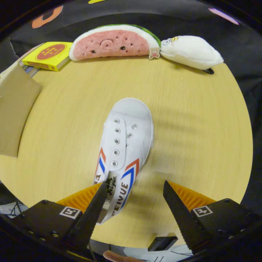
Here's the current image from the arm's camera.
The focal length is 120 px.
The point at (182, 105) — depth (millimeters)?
246
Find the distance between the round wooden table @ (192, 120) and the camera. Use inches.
9.2
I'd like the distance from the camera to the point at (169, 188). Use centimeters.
12.1
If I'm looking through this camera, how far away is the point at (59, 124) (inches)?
9.2
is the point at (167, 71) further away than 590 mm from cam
nope
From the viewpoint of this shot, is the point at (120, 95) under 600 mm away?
yep
